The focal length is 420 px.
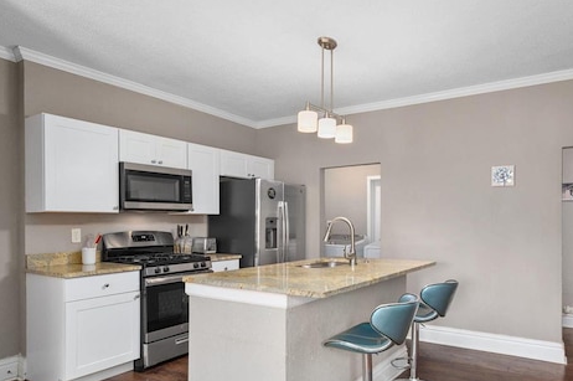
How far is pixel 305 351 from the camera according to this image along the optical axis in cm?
227

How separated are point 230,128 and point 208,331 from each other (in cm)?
333

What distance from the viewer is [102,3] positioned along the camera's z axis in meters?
2.73

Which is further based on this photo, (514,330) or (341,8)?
(514,330)

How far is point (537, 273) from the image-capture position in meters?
3.67

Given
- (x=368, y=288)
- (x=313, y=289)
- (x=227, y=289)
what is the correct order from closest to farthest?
1. (x=313, y=289)
2. (x=227, y=289)
3. (x=368, y=288)

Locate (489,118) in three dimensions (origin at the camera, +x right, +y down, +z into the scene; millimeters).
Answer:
(1991, -701, 4021)

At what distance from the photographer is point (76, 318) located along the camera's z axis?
3091 mm

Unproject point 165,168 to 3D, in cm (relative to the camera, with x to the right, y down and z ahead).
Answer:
(-114, -20, 406)

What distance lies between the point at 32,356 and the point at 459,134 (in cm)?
425

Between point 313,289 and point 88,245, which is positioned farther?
point 88,245

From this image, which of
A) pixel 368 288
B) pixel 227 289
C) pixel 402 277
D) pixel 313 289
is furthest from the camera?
pixel 402 277

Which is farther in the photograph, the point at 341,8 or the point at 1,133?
the point at 1,133

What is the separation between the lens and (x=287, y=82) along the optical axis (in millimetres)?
4091

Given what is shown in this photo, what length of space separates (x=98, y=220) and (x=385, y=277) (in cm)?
272

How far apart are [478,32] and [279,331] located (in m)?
2.47

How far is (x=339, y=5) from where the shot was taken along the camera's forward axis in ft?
8.70

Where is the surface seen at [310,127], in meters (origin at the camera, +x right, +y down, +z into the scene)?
(0.17, -0.42, 2.81)

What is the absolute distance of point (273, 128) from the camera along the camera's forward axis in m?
5.57

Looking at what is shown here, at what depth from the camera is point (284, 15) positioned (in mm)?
2806

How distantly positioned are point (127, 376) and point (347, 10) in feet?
10.5

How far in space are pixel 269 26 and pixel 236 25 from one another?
0.23 meters

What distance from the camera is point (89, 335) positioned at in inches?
124
